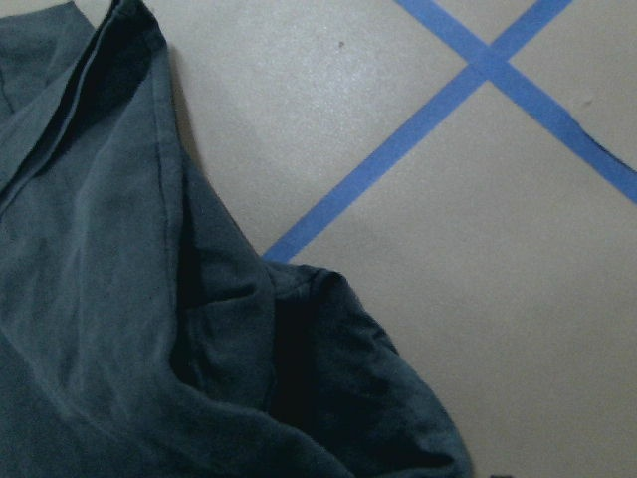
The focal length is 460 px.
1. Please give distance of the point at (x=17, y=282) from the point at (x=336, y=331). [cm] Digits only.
14.1
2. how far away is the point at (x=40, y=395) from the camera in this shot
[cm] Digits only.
19.3
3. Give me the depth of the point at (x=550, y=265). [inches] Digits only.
6.3
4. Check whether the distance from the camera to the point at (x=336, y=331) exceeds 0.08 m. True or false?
true
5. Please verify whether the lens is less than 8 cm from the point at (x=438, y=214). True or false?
false
